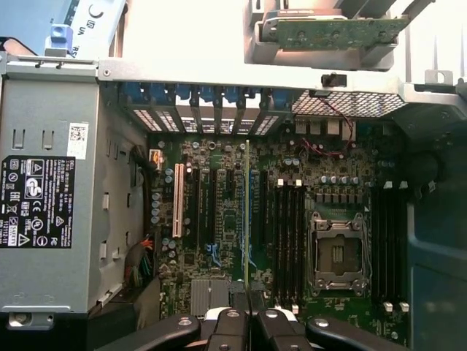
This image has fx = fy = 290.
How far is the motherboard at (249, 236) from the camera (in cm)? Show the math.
Physical size ≈ 29.8 cm
Opposite edges: (155, 238), (395, 233)
Apparent size = sqrt((395 - 155)^2 + (238 - 233)^2) = 240 px
Distance = focal length * physical size / apparent size = 290 * 29.8 / 240 = 36.0 cm
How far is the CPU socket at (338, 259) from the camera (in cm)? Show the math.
Physical size ≈ 8.4 cm
Opposite edges: (338, 220), (338, 289)
Apparent size = 289 - 220 = 69 px
Distance = focal length * physical size / apparent size = 290 * 8.4 / 69 = 35.3 cm
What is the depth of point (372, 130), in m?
0.366
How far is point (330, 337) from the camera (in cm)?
8.1
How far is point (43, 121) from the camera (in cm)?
20.3
